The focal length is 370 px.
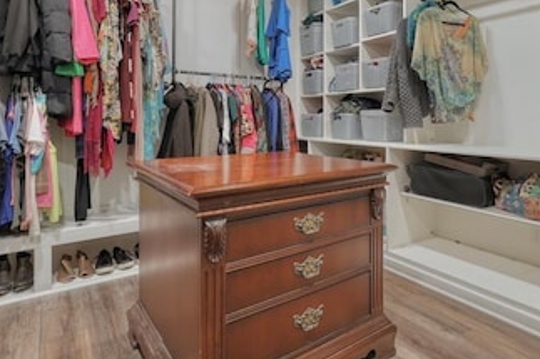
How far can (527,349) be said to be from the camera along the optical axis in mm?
1527

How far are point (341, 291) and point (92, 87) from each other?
1.80 metres

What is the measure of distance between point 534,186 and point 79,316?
232cm

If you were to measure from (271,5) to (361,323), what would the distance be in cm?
255

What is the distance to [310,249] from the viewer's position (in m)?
1.25

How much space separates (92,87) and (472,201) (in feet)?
7.31

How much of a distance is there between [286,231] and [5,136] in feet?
5.64

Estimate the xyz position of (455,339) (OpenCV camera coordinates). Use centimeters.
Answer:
(82, 67, 163)

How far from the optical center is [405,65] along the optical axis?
207 centimetres

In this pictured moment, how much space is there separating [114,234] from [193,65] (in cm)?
131

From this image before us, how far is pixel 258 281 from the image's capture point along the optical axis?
119cm

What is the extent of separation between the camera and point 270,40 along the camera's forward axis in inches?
117

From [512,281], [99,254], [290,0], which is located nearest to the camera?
[512,281]

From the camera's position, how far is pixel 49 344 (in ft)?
6.15

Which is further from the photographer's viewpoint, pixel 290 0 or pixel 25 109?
pixel 290 0

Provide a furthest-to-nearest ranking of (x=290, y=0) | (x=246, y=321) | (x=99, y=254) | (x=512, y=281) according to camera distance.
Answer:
(x=290, y=0)
(x=99, y=254)
(x=512, y=281)
(x=246, y=321)

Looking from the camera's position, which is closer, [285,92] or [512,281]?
[512,281]

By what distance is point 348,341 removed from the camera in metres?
1.39

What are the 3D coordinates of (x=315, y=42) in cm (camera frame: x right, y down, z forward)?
(42, -122, 308)

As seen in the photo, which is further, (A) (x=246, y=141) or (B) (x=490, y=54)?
(A) (x=246, y=141)

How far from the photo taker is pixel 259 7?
287 cm

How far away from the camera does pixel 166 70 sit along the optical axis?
2611 mm

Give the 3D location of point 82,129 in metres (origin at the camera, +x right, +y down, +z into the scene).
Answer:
(-1.02, -0.32, 2.29)
